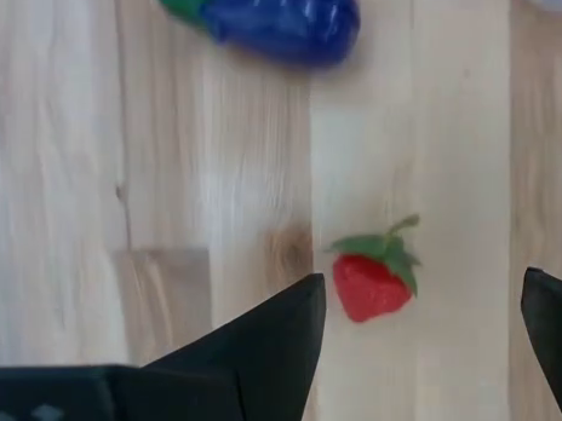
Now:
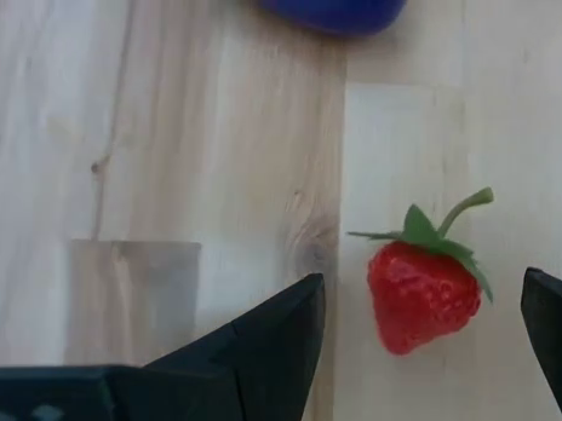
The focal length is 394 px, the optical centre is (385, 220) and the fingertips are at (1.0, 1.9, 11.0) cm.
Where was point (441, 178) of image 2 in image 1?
[393, 182]
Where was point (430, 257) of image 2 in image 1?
[374, 265]
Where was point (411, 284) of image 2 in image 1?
[362, 284]
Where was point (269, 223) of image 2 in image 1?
[258, 230]
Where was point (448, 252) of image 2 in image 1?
[388, 260]
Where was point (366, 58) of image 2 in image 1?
[327, 82]
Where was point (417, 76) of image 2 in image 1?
[372, 95]
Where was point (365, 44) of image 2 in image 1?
[326, 68]
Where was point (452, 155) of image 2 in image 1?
[402, 163]
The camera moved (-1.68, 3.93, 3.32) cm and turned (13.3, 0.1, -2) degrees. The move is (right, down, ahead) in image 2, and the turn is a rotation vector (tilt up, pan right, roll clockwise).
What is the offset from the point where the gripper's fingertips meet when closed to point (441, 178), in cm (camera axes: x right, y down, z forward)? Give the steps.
In image 1: (393, 182)
Lens distortion: small
Without the rotation = (393, 182) rotated by (-13.3, -0.1, 2) degrees = (392, 274)
Shift in y = 274 - 178 = 96 px
Pixels from centre = 274 - 220 = 54 px
Depth = (focal length * move down - pixels from centre * move ahead) / shift = (394 * 3.93 - 54 * 3.32) / 96 = (1548.42 - 179.28) / 96 = 1369.14 / 96 = 14.3 cm
Right of the camera = (x - centre x) * depth / focal length = (441 - 385) * 14.3 / 394 = 2.0 cm
Down from the camera = (y - centre y) * depth / focal length = (178 - 220) * 14.3 / 394 = -1.5 cm
Offset = (right, down, depth) - fingertips = (2.0, -1.5, 14.3) - (1.0, 1.9, 11.0) = (1.0, -3.4, 3.3) cm
Between the fingers? no
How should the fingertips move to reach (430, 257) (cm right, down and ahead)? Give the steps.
In image 1: (374, 265)
Lens distortion: small
Without the rotation = (374, 265) rotated by (-13.3, -0.1, 2) degrees = (369, 361)
Shift in y = 361 - 257 = 104 px
Pixels from centre = 361 - 220 = 141 px
Depth = (focal length * move down - pixels from centre * move ahead) / shift = (394 * 3.93 - 141 * 3.32) / 104 = (1548.42 - 468.12) / 104 = 1080.3 / 104 = 10.4 cm
Right of the camera = (x - centre x) * depth / focal length = (430 - 385) * 10.4 / 394 = 1.2 cm
Down from the camera = (y - centre y) * depth / focal length = (257 - 220) * 10.4 / 394 = 1.0 cm
Offset = (right, down, depth) - fingertips = (1.2, 1.0, 10.4) - (1.0, 1.9, 11.0) = (0.2, -0.9, -0.6) cm
Between the fingers? maybe
